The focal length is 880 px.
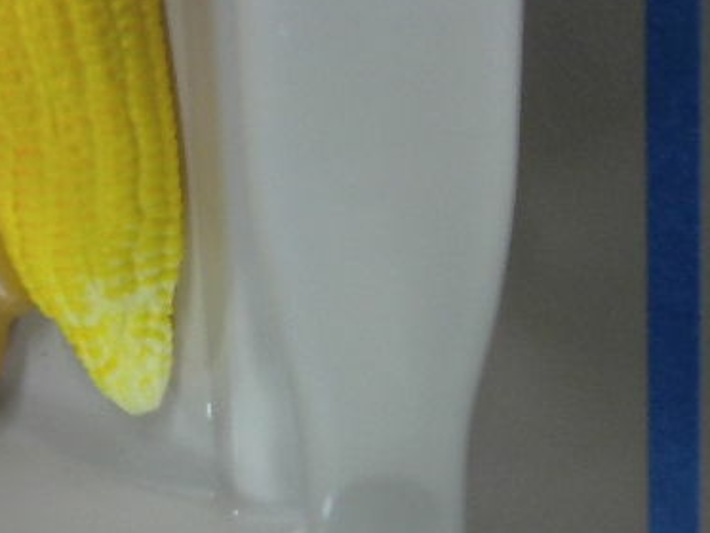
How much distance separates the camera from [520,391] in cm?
20.1

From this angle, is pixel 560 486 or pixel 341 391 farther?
pixel 560 486

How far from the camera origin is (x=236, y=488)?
22.8 cm

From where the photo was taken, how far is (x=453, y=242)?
0.135 m

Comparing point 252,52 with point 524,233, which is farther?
point 524,233

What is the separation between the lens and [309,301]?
0.136 meters

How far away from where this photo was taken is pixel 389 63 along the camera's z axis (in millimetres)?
128

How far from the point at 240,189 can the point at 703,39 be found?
0.104 metres

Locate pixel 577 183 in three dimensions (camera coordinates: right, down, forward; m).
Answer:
(0.046, -0.017, 0.187)

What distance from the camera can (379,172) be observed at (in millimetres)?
132

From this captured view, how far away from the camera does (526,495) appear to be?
0.676 ft

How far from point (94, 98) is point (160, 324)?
0.191ft

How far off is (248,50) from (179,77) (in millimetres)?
80

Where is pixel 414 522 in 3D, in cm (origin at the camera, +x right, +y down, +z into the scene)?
(0.9, 3.9, 13.8)

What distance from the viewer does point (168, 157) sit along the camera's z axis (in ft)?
0.664

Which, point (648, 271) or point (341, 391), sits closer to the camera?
point (341, 391)

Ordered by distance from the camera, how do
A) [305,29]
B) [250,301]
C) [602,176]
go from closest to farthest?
1. [305,29]
2. [602,176]
3. [250,301]

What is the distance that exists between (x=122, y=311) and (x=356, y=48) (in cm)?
10.8

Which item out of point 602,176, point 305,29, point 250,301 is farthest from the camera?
point 250,301

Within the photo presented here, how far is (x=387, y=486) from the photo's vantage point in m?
0.138

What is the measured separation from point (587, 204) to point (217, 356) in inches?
3.84

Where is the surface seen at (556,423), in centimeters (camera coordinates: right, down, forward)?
(4.4, 3.5, 20.0)

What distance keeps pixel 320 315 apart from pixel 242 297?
8.2cm
